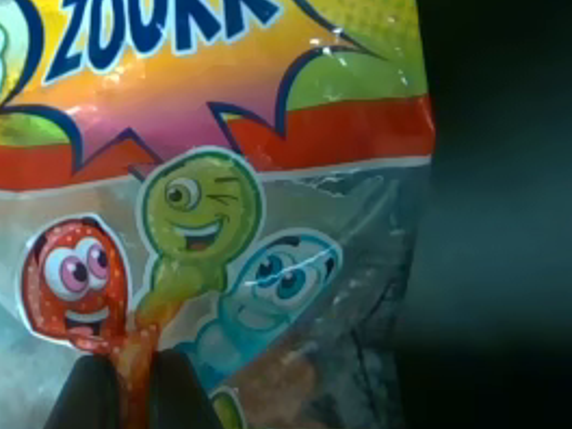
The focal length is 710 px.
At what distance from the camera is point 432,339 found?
7.50 inches

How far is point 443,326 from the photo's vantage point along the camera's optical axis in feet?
0.62

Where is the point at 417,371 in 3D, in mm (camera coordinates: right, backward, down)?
(31, -191, 39)

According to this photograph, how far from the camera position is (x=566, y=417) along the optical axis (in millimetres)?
188

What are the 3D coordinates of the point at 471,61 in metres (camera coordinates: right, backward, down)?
(0.042, -0.175, -0.036)

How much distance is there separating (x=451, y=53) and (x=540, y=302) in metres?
0.06

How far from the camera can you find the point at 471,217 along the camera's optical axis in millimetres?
183

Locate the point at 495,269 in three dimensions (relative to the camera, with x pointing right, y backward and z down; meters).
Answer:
(0.048, -0.184, 0.013)

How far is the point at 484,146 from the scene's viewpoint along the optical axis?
0.18m

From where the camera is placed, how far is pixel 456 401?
7.57 inches

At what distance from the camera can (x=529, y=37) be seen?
17.1 centimetres

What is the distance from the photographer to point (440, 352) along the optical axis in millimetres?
191

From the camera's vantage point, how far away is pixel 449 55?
0.18 metres
